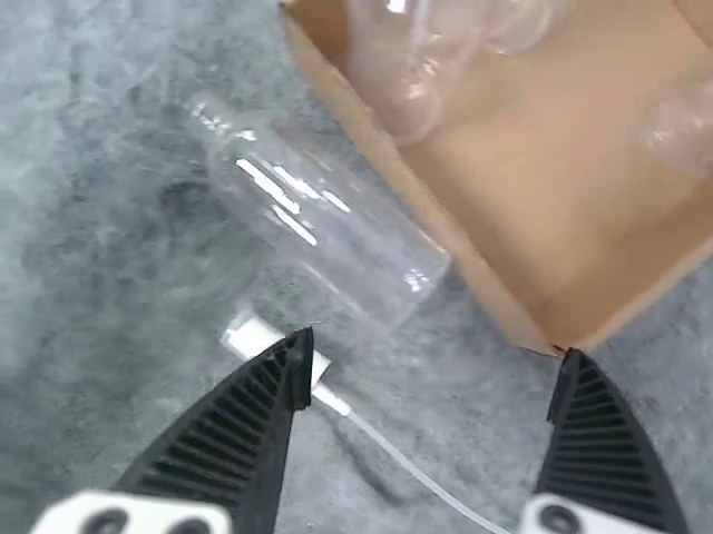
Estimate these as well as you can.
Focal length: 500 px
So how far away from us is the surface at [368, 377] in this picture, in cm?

~21.1 centimetres

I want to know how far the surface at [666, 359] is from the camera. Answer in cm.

~21.8 centimetres

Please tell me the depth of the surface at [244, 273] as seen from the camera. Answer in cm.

~21.1 centimetres

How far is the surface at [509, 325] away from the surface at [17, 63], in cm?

~23.2 centimetres

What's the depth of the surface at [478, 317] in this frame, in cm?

~21.3 centimetres

